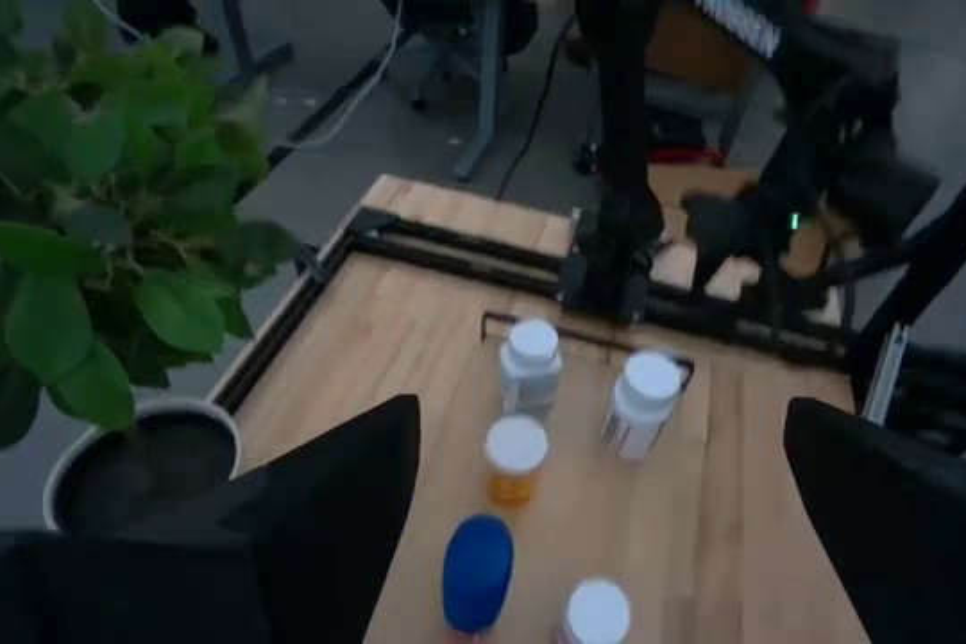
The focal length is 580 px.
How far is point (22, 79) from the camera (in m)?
0.253
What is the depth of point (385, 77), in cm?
307.4
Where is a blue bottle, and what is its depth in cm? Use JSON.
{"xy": [480, 548], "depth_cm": 33.9}
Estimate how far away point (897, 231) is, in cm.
48.2
